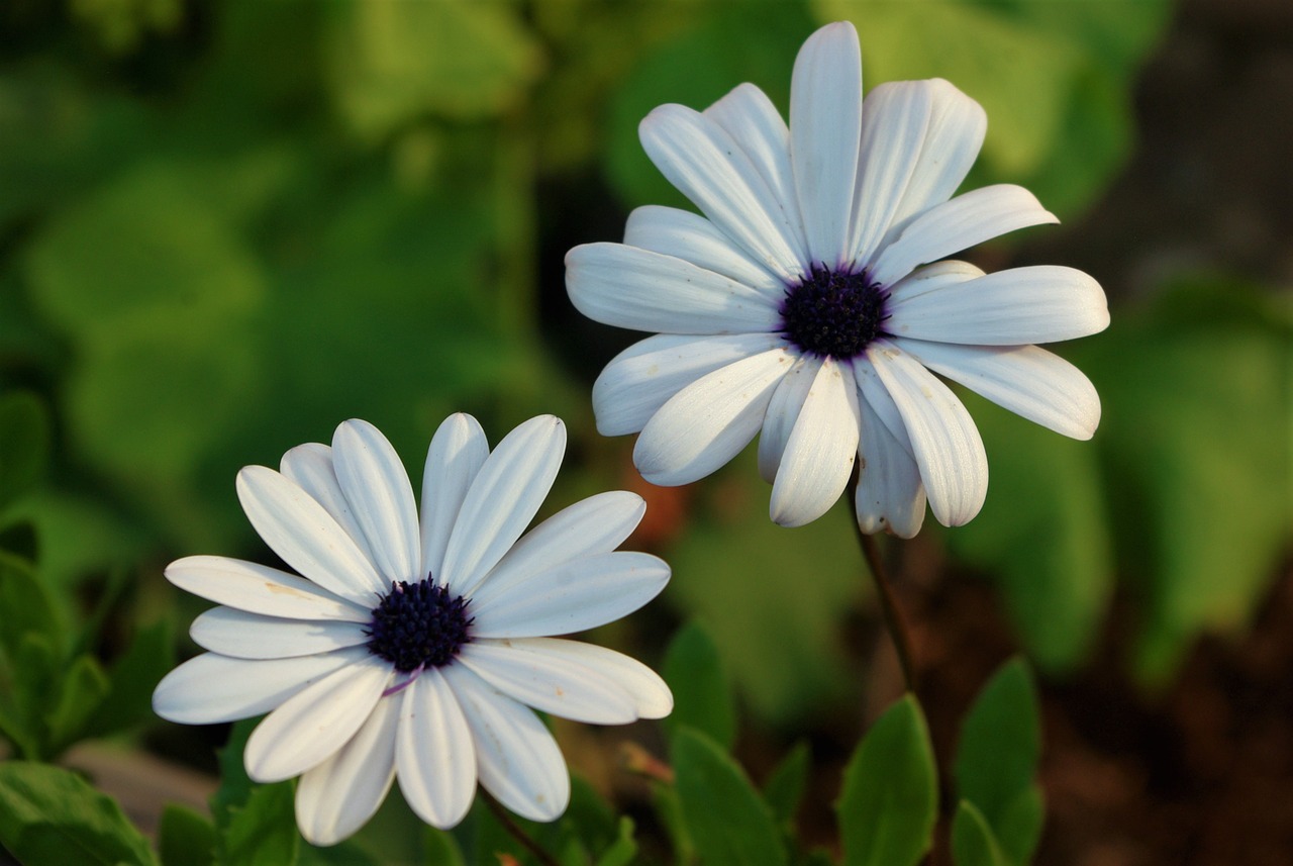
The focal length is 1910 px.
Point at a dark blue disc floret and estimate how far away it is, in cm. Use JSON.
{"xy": [834, 313], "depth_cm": 21.6}
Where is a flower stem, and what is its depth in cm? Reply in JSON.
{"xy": [885, 593], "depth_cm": 21.8}
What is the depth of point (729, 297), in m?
0.220
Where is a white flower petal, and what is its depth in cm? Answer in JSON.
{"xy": [826, 135], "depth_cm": 22.5}
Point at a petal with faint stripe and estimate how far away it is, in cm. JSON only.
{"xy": [664, 374], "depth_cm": 21.1}
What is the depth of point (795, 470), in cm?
19.9
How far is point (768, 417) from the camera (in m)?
0.209
